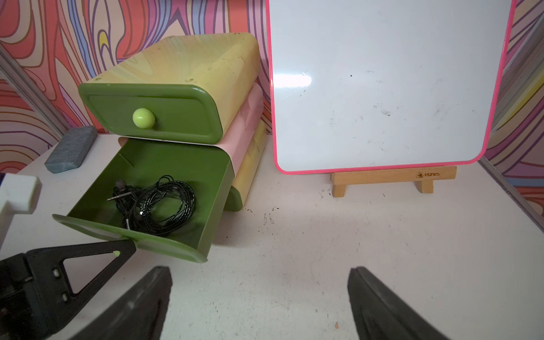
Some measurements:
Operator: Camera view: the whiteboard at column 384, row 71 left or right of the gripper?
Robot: Looks like right.
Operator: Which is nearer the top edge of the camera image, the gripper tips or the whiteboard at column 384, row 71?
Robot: The whiteboard at column 384, row 71 is nearer the top of the camera image than the gripper tips.
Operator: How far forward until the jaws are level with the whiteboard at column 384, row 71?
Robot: 10.6 inches ahead.
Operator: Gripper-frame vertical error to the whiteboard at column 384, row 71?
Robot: Move 3.3 inches up.
